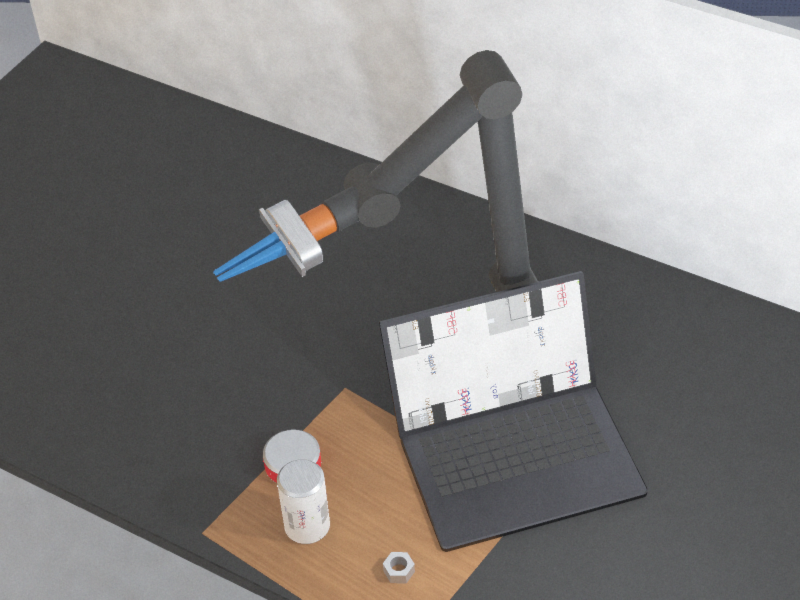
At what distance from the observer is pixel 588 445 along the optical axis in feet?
7.678

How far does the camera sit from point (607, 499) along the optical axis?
227.4 centimetres

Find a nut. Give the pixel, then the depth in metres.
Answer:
(397,560), 2.220 metres

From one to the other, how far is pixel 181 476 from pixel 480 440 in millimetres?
451

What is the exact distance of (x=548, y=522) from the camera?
88.94 inches

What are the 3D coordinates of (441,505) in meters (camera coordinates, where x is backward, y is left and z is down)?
(-2.279, -0.060, 0.298)

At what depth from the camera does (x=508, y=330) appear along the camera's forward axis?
234.2cm

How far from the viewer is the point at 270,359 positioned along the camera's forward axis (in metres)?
2.497

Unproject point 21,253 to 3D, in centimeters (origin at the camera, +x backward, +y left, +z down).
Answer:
(-268.1, 64.6, -7.9)

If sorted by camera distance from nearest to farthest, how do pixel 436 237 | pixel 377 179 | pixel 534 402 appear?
pixel 377 179
pixel 534 402
pixel 436 237

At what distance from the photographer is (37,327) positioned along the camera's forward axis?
2564 mm

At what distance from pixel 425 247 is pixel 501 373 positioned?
1.198 ft

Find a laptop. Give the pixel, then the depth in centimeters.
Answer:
(505,412), 239.0 centimeters

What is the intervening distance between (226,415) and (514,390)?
0.445 metres

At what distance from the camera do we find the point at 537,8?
2.373 metres

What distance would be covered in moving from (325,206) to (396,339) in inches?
8.93

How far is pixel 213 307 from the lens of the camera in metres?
2.578

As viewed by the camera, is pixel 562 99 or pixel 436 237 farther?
pixel 436 237

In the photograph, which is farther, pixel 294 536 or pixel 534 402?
pixel 534 402
